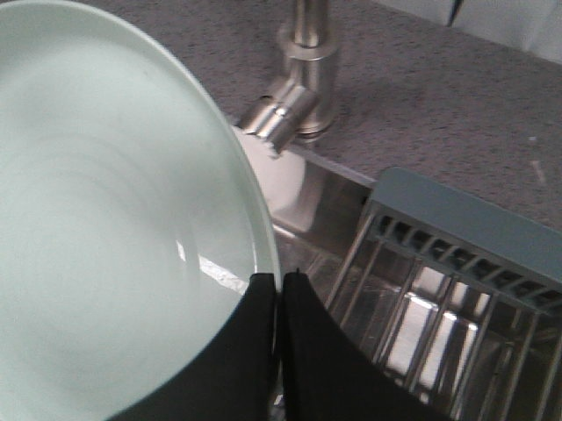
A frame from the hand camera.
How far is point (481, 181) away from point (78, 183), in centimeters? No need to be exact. 30 cm
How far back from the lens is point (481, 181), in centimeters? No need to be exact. 35 cm
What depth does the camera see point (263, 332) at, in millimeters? 85 mm
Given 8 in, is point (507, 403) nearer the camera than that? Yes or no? no
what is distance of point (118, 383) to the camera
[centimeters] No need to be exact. 16 cm
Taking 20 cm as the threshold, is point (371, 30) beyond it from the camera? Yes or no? yes
